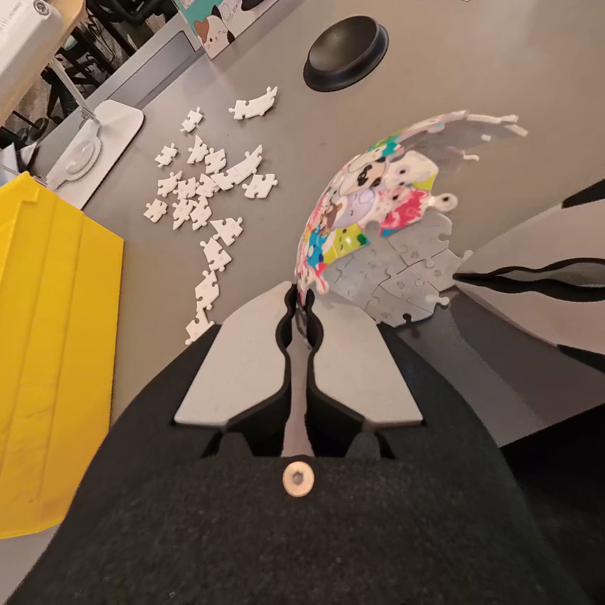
- nearer item, the puzzle ball at (376,209) vs point (308,203): the puzzle ball at (376,209)
- farthest of point (6,98) and the yellow bin at (49,327): point (6,98)
- camera-nearest of the tabletop at (458,65) and point (115,489): point (115,489)
- distance from the tabletop at (458,65) to the yellow bin at (49,327): 42 centimeters
- dist the puzzle ball at (376,209) to point (308,203): 17 centimeters
- camera-to-point (171,374) distance: 8 centimeters
